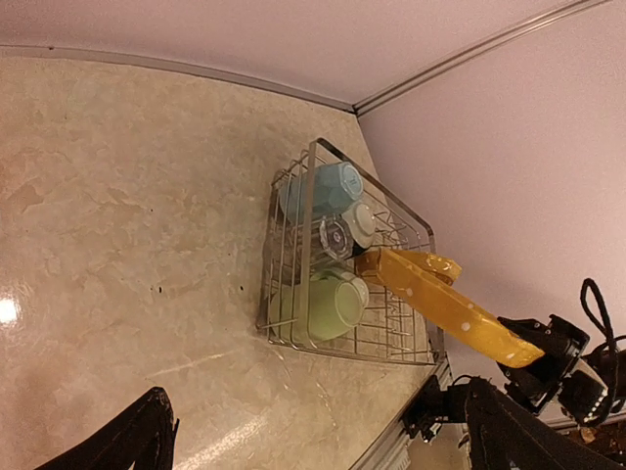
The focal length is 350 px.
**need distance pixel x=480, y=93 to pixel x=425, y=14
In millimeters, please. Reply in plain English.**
The Euclidean distance from pixel x=480, y=93 to pixel x=425, y=14 measures 284 mm.

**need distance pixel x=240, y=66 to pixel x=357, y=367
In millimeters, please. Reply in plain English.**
The Euclidean distance from pixel x=240, y=66 to pixel x=357, y=367 measures 596 mm.

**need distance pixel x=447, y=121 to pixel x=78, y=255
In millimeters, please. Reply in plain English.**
The Euclidean distance from pixel x=447, y=121 to pixel x=78, y=255 measures 840 mm.

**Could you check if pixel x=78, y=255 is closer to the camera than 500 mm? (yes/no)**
yes

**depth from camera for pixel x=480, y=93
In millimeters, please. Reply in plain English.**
Pixel x=480, y=93 lies at roughly 749 mm from the camera.

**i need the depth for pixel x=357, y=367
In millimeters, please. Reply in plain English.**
The camera sees pixel x=357, y=367 at a depth of 596 mm.

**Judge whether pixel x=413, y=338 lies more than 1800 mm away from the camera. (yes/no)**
no

